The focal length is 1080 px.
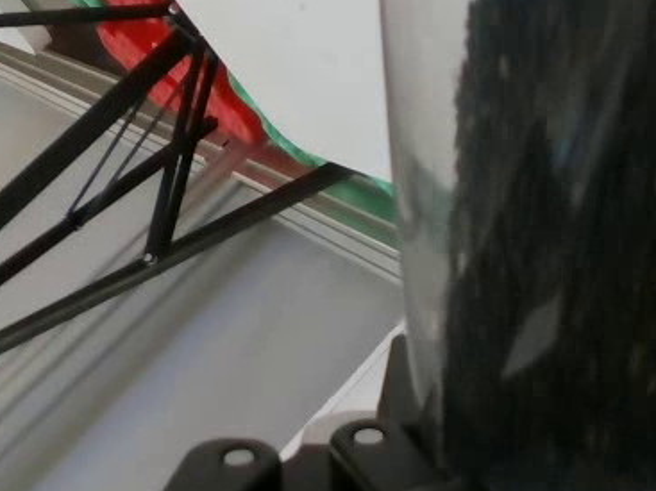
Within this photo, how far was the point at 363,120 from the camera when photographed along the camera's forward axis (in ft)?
2.015

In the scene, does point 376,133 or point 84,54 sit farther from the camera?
point 84,54

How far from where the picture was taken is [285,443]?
884mm

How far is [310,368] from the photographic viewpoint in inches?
36.61

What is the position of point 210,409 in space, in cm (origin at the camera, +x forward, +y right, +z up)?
(96.3, -10.3, -14.4)

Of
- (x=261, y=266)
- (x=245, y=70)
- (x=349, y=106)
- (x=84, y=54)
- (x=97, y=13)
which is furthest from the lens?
(x=84, y=54)

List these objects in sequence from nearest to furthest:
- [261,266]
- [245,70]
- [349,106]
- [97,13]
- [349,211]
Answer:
[349,106] → [245,70] → [97,13] → [349,211] → [261,266]

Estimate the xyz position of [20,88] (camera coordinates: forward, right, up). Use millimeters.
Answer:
(1600, -448, 231)

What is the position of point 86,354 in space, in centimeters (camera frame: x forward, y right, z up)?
(107.8, -23.5, -10.6)

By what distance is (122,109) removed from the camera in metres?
0.839

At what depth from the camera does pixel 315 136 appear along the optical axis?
0.714m

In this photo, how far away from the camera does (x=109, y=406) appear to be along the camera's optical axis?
3.397 feet

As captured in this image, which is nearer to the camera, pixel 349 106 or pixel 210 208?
pixel 349 106

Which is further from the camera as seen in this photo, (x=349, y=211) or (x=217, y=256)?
(x=217, y=256)

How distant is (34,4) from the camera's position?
1.193 metres

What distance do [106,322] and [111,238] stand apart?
11.9cm

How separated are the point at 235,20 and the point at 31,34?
2.024 feet

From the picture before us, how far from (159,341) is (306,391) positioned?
0.211m

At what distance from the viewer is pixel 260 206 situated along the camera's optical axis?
0.754m

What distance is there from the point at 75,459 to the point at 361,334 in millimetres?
294

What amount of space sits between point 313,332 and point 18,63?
2.821ft

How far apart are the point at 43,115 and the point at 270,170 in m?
0.587

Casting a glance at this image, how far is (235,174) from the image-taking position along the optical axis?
108.8 centimetres
